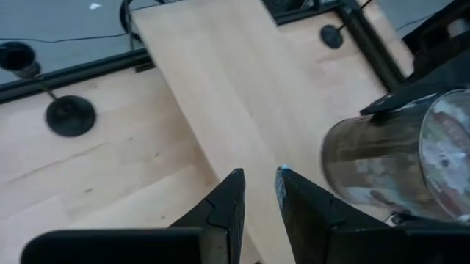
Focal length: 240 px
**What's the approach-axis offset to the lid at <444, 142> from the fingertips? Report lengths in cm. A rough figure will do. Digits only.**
4

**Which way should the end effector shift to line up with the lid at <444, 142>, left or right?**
right

